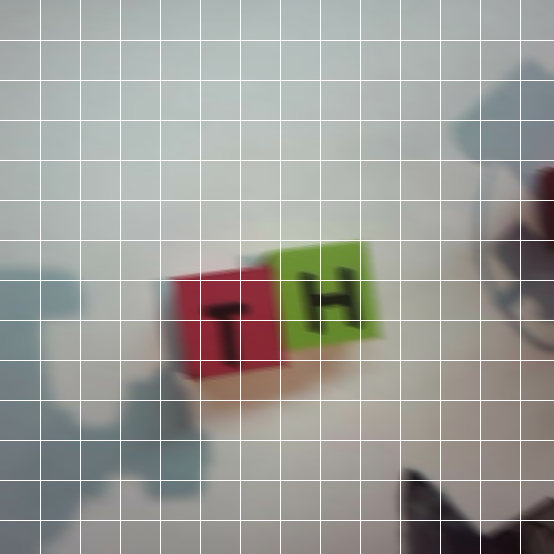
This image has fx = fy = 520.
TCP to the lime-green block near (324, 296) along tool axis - 16.3 centimetres
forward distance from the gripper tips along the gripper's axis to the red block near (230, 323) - 14.7 centimetres
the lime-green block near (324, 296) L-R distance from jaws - right: 4.8 centimetres
